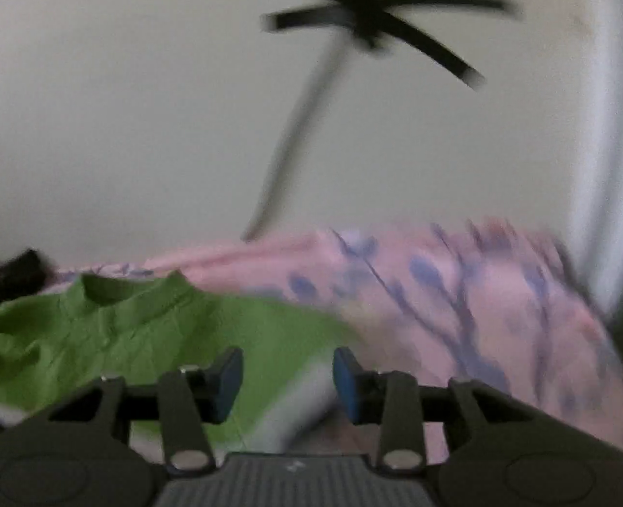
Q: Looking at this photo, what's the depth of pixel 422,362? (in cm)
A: 33.1 centimeters.
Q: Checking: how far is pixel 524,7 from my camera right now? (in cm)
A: 35.2 centimeters.
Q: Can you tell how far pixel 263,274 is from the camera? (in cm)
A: 48.4 centimeters.
